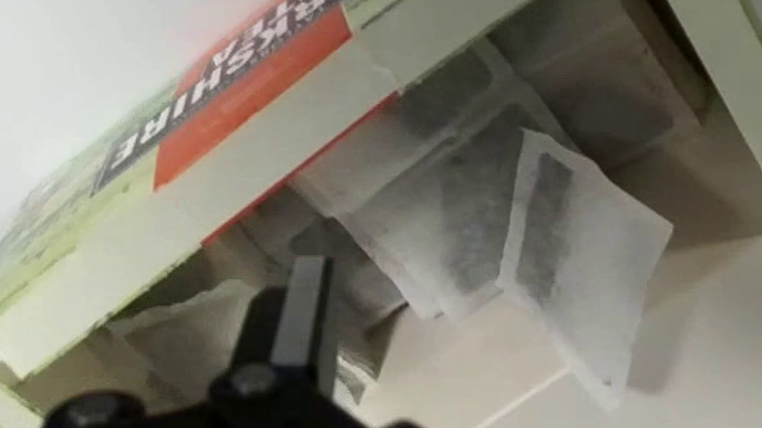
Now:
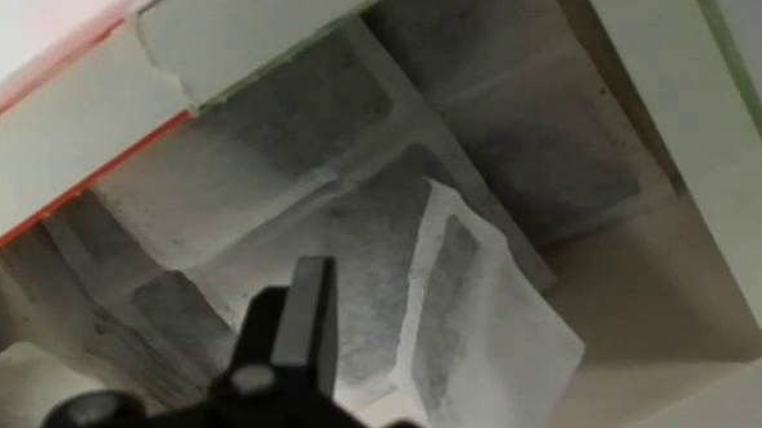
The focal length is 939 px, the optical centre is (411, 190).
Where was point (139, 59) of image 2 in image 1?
[363, 60]
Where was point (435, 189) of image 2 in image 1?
[528, 135]
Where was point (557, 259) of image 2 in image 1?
[619, 179]
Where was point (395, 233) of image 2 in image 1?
[499, 173]
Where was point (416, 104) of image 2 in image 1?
[509, 73]
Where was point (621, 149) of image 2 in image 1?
[659, 94]
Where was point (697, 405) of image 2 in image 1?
[742, 270]
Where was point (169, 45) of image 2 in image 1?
[384, 49]
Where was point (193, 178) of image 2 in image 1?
[350, 144]
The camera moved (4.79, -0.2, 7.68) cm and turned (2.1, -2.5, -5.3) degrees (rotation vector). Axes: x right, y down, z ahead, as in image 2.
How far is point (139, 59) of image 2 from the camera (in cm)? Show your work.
In image 1: (363, 60)
Lens distortion: small
With the camera's turn undone = (363, 60) rotated by (-2.1, 2.5, 5.3) degrees = (415, 93)
Shift in x = 415 - 139 = 276 px
Pixels from centre = 415 - 411 = 4 px
Depth = (focal length × move right - pixels from centre × move ahead) / shift = (939 × 4.79 - 4 × 7.68) / 276 = (4497.81 - 30.72) / 276 = 4467.09 / 276 = 16.2 cm
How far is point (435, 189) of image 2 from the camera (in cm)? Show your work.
In image 1: (528, 135)
Lens distortion: small
With the camera's turn undone = (528, 135) rotated by (-2.1, 2.5, 5.3) degrees = (573, 182)
Shift in x = 573 - 435 = 138 px
Pixels from centre = 573 - 411 = 162 px
Depth = (focal length × move right - pixels from centre × move ahead) / shift = (939 × 4.79 - 162 × 7.68) / 138 = (4497.81 - 1244.16) / 138 = 3253.65 / 138 = 23.6 cm
